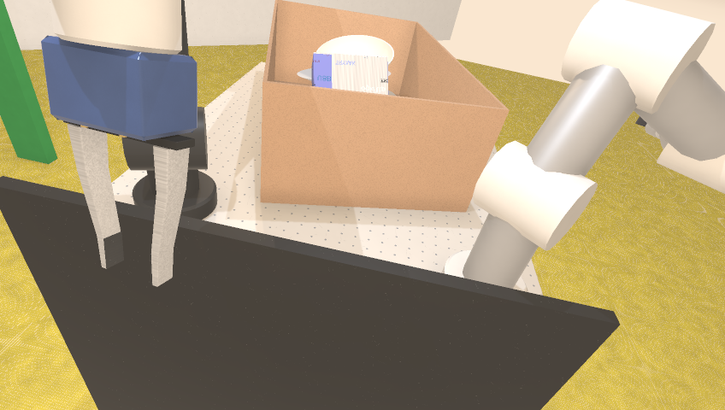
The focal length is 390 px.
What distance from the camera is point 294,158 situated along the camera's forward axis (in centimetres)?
64.3

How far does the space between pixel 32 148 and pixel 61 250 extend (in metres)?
1.917

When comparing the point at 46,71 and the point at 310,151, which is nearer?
the point at 46,71

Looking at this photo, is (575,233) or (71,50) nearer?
(71,50)

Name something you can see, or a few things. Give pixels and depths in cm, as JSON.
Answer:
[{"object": "box", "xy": [350, 72], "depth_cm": 68.9}]

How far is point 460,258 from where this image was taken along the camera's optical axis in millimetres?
609

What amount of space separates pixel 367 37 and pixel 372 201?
459mm

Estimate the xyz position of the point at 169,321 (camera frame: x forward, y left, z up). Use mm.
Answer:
(575, 287, -174)

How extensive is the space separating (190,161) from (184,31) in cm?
17.5

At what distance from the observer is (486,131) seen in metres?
0.666

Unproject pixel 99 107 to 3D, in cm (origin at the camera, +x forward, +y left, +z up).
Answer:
(25.3, 17.2, 6.4)

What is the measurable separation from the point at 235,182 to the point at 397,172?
11.87 inches

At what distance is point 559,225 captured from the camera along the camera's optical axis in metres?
0.434

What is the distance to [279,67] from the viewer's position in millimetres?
1129

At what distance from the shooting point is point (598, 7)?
16.81 inches

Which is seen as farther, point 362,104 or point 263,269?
point 362,104

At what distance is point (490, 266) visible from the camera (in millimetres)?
526

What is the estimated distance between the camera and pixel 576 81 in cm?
44.9
